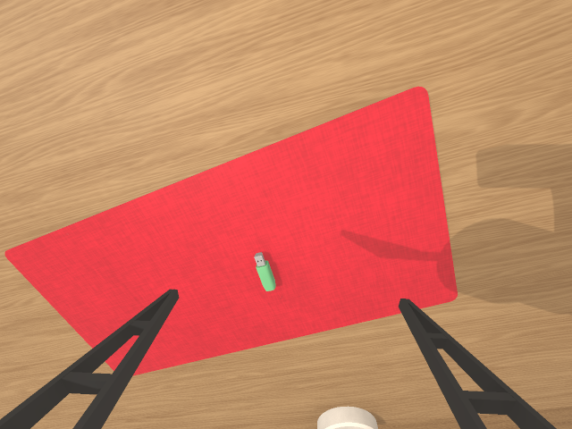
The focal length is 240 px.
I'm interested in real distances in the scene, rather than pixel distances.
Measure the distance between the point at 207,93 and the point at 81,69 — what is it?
104mm

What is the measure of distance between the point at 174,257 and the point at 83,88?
0.561ft

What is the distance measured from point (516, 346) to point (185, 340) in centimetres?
40.8

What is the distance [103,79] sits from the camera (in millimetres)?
195

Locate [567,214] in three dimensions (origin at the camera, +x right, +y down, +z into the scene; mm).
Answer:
(260, 0, 219)

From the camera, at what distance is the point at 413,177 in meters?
0.211

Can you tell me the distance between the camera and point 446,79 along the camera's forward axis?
18.3cm

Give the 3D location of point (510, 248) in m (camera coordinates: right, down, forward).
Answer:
(0.224, 0.034, 0.236)

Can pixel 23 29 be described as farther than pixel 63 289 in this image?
No

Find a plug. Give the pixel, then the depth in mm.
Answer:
[264,273], 244 mm

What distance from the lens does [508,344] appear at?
0.934 feet

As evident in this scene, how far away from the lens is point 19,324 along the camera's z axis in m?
0.314

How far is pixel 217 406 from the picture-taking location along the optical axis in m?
0.362

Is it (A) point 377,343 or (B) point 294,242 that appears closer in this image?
(B) point 294,242

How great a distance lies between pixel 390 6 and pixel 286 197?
16.0cm

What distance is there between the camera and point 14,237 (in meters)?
0.261

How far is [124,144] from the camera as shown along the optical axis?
215 millimetres

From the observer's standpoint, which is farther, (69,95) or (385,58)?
(69,95)
